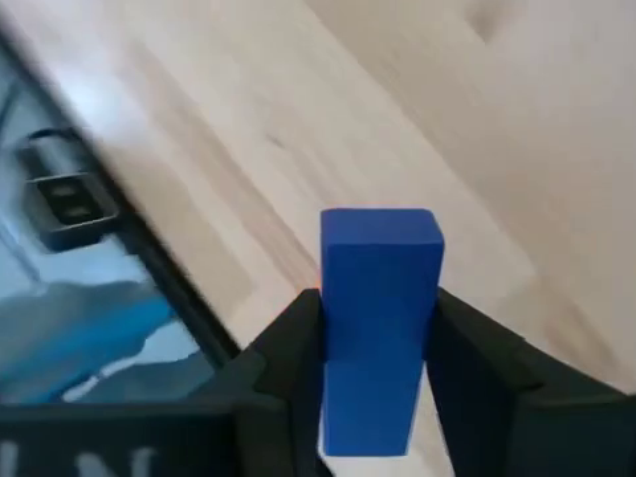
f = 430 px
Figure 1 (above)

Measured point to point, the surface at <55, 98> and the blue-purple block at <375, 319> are 353 mm apart.
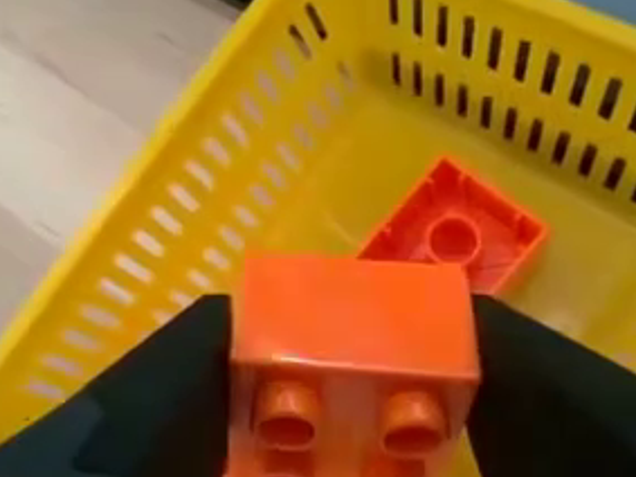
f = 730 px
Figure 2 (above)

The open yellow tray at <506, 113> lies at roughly 186 mm from the camera.
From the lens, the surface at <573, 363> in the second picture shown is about 84 mm away.
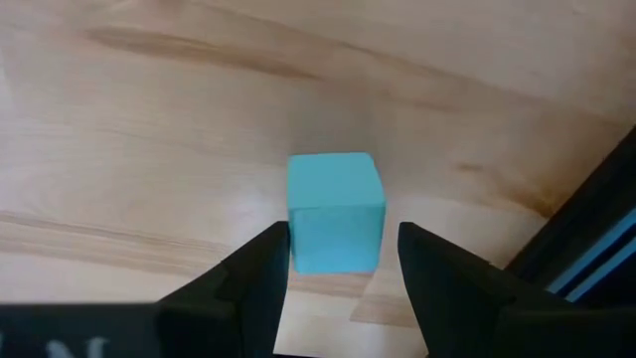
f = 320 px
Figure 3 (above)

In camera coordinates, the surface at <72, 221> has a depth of 129 mm.
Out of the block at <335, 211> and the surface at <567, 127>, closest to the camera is the block at <335, 211>.
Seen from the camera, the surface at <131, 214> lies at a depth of 128 mm.
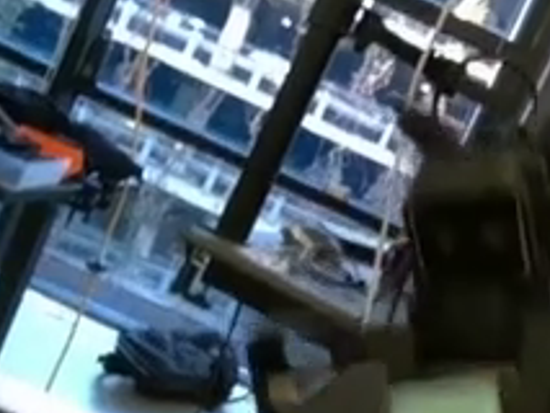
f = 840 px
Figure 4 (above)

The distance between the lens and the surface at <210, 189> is 3628 mm.
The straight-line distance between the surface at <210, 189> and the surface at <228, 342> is 650 mm.
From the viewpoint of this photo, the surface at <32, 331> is 3218 mm away.
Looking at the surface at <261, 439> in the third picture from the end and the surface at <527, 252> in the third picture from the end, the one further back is the surface at <527, 252> in the third picture from the end.
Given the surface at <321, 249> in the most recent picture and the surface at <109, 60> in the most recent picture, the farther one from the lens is the surface at <109, 60> in the most recent picture.
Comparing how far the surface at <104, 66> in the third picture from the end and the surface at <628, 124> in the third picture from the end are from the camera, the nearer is the surface at <628, 124> in the third picture from the end.
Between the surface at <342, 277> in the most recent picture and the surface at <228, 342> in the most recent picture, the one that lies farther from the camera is the surface at <228, 342> in the most recent picture.
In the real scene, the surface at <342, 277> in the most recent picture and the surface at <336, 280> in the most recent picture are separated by 21 mm, point to point.
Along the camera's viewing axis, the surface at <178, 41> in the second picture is 240 mm out.
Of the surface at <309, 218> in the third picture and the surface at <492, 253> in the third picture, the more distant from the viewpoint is the surface at <492, 253> in the third picture.
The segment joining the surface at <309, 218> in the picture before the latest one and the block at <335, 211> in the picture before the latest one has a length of 8 mm.
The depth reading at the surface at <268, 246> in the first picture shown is 263 mm.
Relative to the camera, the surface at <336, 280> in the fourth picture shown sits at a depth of 1223 mm.
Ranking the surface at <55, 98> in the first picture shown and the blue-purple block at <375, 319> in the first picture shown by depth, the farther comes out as the surface at <55, 98> in the first picture shown.
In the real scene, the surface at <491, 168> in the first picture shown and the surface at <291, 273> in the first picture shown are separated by 127 mm, point to point.
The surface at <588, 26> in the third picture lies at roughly 93 mm from the camera.
